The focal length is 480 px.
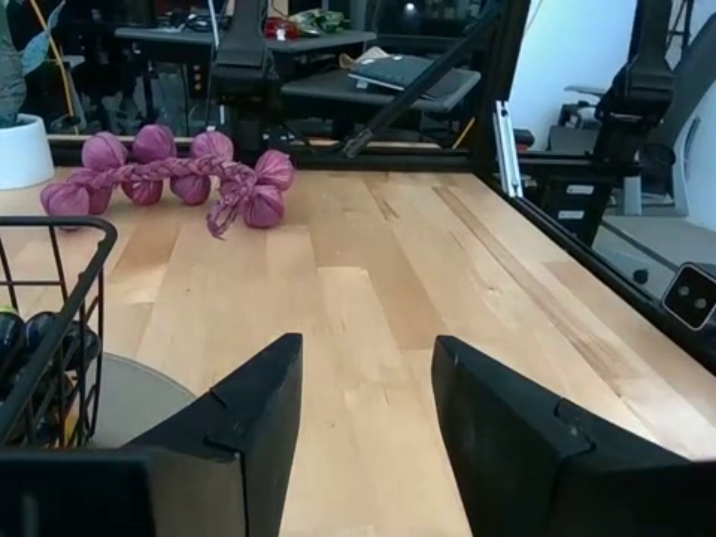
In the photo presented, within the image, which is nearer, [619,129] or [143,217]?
[143,217]

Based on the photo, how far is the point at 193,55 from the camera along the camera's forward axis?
1.301 m

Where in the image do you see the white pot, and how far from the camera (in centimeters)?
(3, 149), 61.4 centimeters

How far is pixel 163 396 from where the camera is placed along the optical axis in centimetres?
31.6

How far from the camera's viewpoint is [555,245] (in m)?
0.616

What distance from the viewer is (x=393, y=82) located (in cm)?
108.6

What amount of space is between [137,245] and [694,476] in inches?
21.41

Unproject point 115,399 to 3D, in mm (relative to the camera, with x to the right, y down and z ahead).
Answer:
(-161, 87, 308)

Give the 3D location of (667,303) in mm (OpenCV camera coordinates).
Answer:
(282, 32, 456)

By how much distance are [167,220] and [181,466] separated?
58.7 centimetres

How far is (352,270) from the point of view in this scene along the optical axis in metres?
0.503

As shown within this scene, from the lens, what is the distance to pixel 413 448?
300 millimetres

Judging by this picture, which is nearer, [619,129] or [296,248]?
[296,248]

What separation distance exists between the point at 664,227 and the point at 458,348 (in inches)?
171.69

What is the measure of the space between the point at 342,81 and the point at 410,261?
2.821ft

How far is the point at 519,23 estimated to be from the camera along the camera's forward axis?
781 millimetres

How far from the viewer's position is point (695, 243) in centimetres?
355.8
